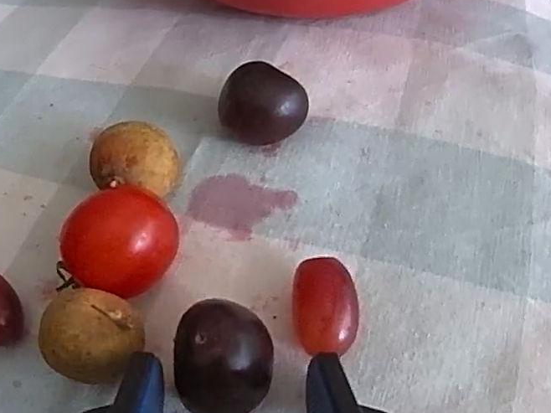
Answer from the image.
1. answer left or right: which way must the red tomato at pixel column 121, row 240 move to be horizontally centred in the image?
Right
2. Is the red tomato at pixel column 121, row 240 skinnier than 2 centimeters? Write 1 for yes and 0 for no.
0
